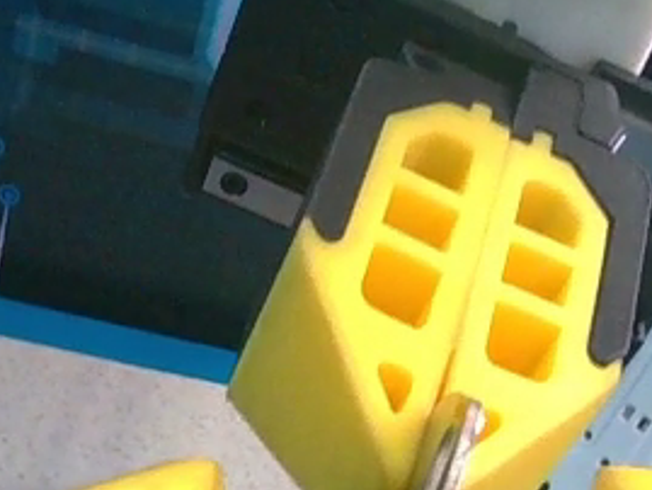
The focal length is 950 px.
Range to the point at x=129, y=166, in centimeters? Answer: Around 77.8 centimeters
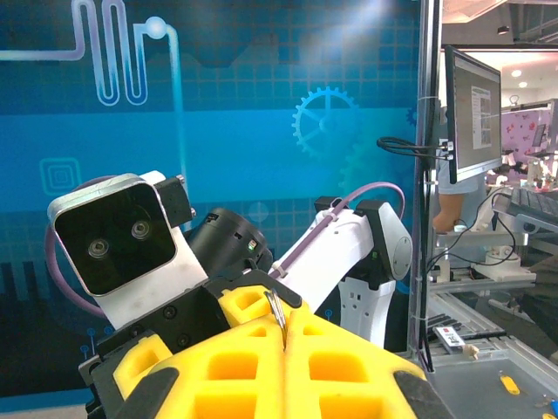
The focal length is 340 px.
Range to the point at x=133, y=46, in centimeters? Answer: Around 65.0 centimeters
